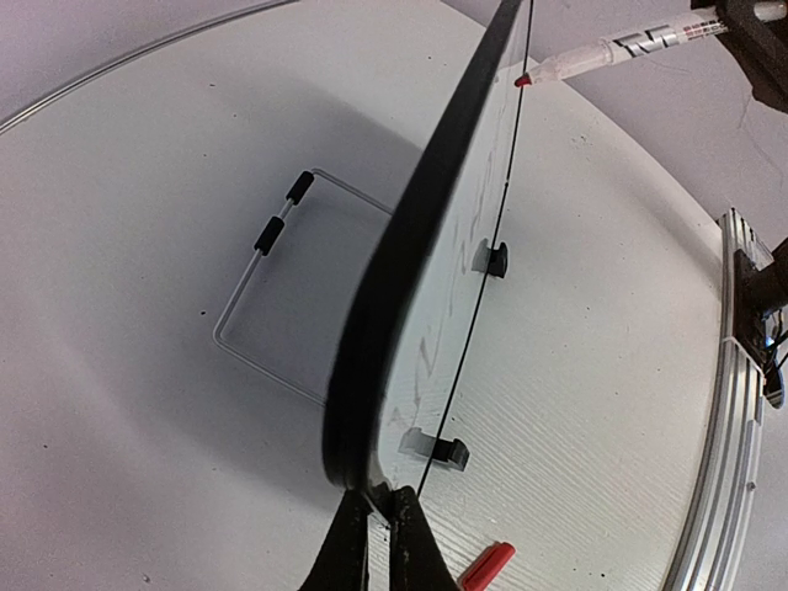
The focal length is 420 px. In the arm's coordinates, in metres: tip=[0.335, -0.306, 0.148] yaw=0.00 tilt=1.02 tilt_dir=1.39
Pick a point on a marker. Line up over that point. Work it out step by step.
Marker: at (702, 24)
Spot straight below the gripper: (312, 508)
Gap right in the image ~ 0.090 m
Gap up in the image ~ 0.128 m
Image right, in the arm's axes = (cos(yaw), sin(yaw)) = (cos(0.00), sin(0.00)) = (1.000, 0.000)
Image up, in the arm's axes = (-sin(yaw), cos(yaw)) = (0.000, 1.000)
Move = gap right * image right + gap up * image up = 0.090 * (1.000, 0.000) + 0.128 * (0.000, 1.000) = (0.090, 0.128) m
Goal = tip + move = (0.335, -0.306) + (0.090, 0.128) = (0.425, -0.178) m
Length of the move = sqrt(0.090**2 + 0.128**2) = 0.156 m
Lined up already (within 0.02 m)? 0.156 >= 0.02, so no
